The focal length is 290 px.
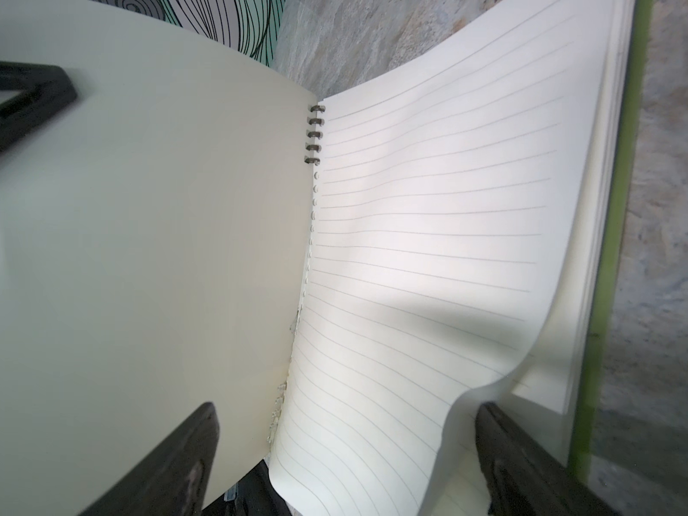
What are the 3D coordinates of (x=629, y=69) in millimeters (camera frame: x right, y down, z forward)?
(88, -55, 90)

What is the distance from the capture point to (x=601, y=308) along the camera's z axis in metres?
0.085

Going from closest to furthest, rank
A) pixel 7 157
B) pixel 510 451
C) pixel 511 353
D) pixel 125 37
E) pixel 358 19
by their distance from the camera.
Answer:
pixel 510 451, pixel 511 353, pixel 7 157, pixel 125 37, pixel 358 19

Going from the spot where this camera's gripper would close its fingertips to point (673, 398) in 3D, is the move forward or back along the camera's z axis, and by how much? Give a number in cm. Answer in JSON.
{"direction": "back", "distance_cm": 2.4}

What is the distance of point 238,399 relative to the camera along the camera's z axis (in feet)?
0.649

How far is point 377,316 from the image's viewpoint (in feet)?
0.505

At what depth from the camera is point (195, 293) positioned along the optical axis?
0.566 feet

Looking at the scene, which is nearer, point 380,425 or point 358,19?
point 380,425

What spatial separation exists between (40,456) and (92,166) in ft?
0.430

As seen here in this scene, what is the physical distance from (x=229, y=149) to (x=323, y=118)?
10.3cm

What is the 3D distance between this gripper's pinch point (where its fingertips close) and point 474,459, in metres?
0.049

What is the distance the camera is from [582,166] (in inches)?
3.69

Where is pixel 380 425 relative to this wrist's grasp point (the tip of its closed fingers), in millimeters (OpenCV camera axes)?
(18, 25, 44)

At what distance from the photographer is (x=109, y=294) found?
146 mm

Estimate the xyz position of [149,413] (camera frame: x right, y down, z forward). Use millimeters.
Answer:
(-110, 82, 164)

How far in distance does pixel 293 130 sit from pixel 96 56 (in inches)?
4.30

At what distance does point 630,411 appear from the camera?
77mm

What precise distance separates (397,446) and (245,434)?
0.126m

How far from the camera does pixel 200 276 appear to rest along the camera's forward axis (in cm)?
17.4

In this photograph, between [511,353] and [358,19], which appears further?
[358,19]

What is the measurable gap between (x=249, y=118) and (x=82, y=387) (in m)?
0.165

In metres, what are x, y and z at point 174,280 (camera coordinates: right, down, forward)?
(-0.096, 0.012, 0.164)

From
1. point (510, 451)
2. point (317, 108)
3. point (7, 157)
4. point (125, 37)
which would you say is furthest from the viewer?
point (317, 108)

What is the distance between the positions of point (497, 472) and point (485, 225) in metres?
0.077

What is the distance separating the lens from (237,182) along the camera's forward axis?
0.184m

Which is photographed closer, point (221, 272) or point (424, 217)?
point (424, 217)

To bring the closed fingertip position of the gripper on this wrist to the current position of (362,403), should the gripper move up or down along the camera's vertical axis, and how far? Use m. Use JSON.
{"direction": "down", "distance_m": 0.021}
